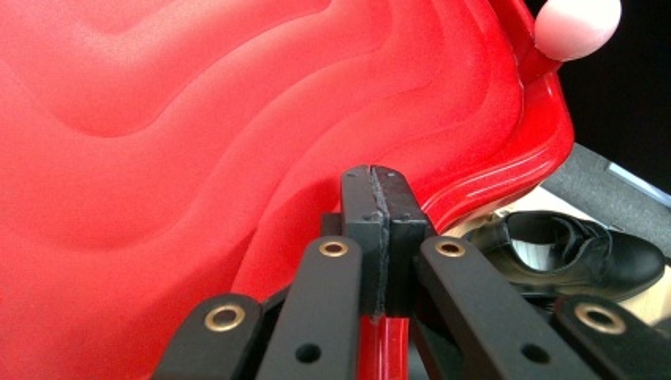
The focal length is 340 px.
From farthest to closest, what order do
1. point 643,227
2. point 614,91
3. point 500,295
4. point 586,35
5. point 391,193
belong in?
point 643,227 → point 614,91 → point 586,35 → point 391,193 → point 500,295

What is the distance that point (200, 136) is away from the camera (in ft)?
0.39

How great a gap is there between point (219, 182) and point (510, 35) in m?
0.16

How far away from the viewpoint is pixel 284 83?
132 mm

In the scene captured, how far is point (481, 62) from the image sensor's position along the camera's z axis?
0.17 meters

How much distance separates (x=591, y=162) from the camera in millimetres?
1483

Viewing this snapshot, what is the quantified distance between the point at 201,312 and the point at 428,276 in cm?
4.4

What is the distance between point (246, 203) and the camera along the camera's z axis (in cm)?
12.2

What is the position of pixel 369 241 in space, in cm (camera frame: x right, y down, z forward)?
(0.8, 1.2, 8.1)

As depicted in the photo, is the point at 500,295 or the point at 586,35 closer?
the point at 500,295

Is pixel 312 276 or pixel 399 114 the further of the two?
pixel 399 114

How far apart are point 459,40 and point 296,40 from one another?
80mm

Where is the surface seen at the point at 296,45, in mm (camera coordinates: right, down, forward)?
(-15, -56, 133)

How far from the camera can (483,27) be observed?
6.60 inches

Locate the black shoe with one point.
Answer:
(586, 254)

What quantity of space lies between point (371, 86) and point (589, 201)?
5.195 ft

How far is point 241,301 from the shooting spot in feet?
0.21

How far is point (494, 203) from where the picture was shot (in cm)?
13.8
